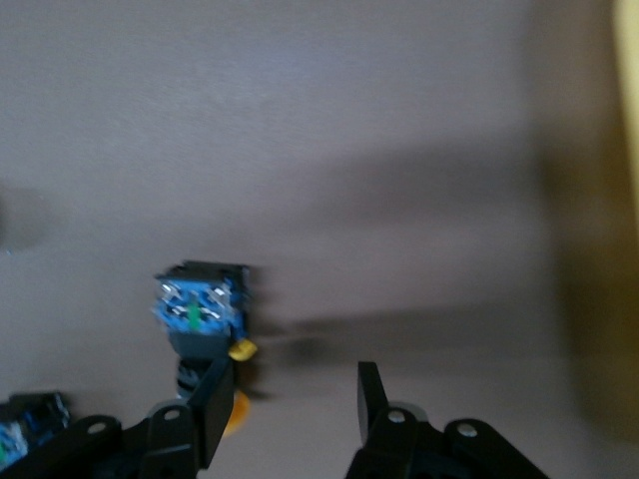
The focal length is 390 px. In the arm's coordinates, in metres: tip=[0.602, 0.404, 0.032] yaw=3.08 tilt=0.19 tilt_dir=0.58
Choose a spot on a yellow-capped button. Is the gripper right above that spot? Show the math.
Yellow-capped button: at (243, 350)
Going straight down, the gripper lands at: (310, 343)
Offset right in the image ≈ -0.027 m
Offset up in the image ≈ 0.008 m
Image right, in the arm's axes = (cos(yaw), sin(yaw)) = (cos(3.08), sin(3.08)) = (-0.998, 0.062)
Image up, in the arm's axes = (-sin(yaw), cos(yaw)) = (-0.062, -0.998)
Move = offset right × image right + offset up × image up = -0.027 × (-0.998, 0.062) + 0.008 × (-0.062, -0.998) = (0.026, -0.010) m
Target = tip + move = (0.602, 0.404) + (0.026, -0.010) = (0.628, 0.394) m
Distance to move = √(0.026² + (-0.010)²) = 0.028 m
Lined up (within 0.02 m)? 0.028 ≥ 0.02, so no
